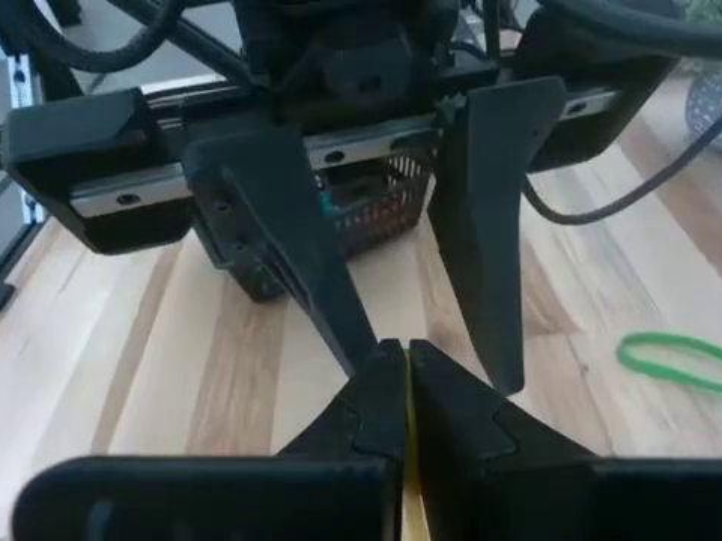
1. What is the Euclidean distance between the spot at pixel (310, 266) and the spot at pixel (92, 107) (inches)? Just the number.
2.6
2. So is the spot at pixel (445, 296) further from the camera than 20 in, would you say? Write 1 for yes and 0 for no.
0
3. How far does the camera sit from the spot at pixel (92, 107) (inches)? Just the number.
4.7
